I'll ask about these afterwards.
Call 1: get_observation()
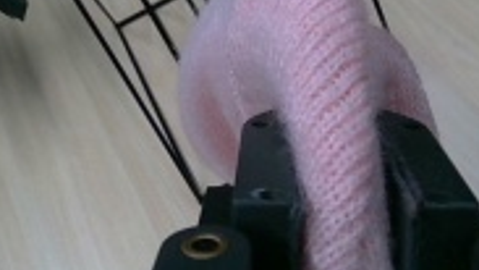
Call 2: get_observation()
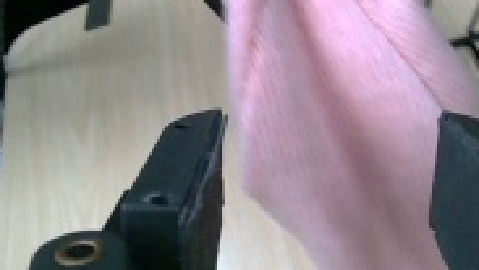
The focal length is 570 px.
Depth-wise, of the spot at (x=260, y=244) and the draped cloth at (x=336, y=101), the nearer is the draped cloth at (x=336, y=101).
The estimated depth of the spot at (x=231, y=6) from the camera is fourteen centimetres.
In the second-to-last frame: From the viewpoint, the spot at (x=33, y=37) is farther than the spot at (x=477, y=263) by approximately forty-three centimetres.
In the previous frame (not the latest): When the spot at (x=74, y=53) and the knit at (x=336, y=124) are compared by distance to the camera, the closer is the knit at (x=336, y=124).
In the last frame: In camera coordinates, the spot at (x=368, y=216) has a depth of sixteen centimetres.
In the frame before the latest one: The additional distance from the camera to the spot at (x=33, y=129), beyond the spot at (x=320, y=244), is thirty-seven centimetres.
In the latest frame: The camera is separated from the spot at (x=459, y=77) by fourteen centimetres.
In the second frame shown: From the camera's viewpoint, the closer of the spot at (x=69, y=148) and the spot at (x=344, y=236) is the spot at (x=344, y=236).
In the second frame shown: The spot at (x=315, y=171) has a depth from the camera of fourteen centimetres.
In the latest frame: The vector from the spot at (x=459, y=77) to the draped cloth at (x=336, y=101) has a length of three centimetres.
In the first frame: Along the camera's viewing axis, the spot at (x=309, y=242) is eight centimetres out.
